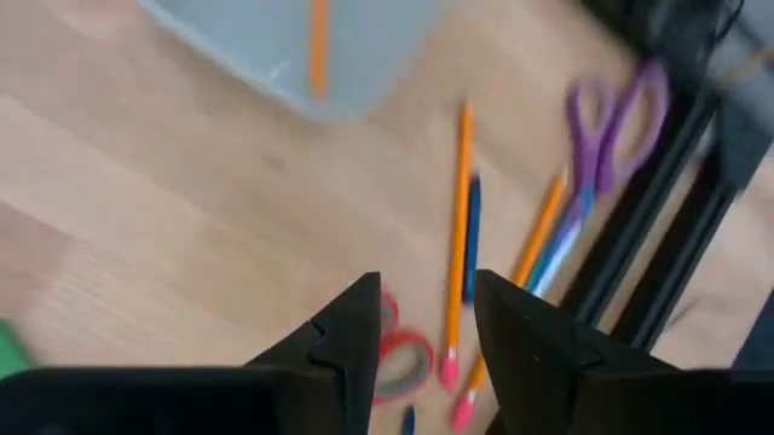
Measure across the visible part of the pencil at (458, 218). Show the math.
True size ≈ 19.1 cm
Endpoints: (448, 389), (466, 102)
Apparent size = √((466 − 448)² + (389 − 102)²) = 288 px
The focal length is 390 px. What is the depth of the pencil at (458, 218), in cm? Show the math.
Distance = focal length × true size / apparent size = 390 × 19.1 / 288 = 25.9 cm
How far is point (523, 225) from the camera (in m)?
0.27
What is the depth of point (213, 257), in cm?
21.8
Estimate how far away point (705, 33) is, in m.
0.28
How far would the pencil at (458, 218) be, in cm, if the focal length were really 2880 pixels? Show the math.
Distance = focal length × true size / apparent size = 2880 × 19.1 / 288 = 191.0 cm
